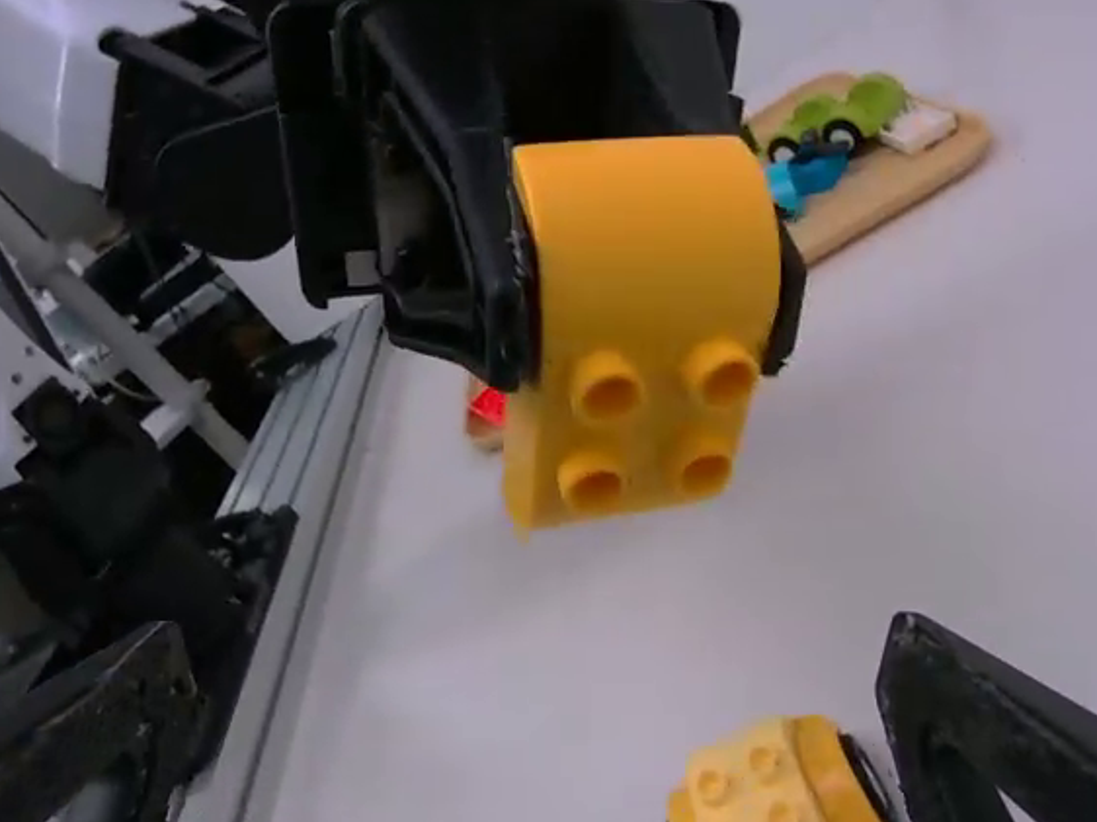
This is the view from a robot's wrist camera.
If the aim is to nudge the yellow block near (656, 245) so it ends up nearer the car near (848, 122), should the gripper contact the yellow block near (656, 245) on its left or right side from the camera's perspective?
(A) left (B) right
=> (A)
Rotating the picture 90 degrees counterclockwise, which would sit farther right, the rounded block near (609, 391) or the yellow block near (656, 245)?
(A) the rounded block (B) the yellow block
=> (A)
At the same range, which of the yellow block near (656, 245) or the rounded block near (609, 391) would return more points to a depth camera?
(A) the yellow block (B) the rounded block
=> (A)
If you subtract the horizontal image position of the car from that of the yellow block near (656, 245), measured from the left edge, is the result positive?
(A) yes (B) no
=> (B)
Suppose you set the rounded block near (609, 391) and the yellow block near (656, 245) one over the other. Which one could be fully concealed beneath the other, the yellow block near (656, 245) or the rounded block near (609, 391)?
(A) the rounded block (B) the yellow block
=> (A)
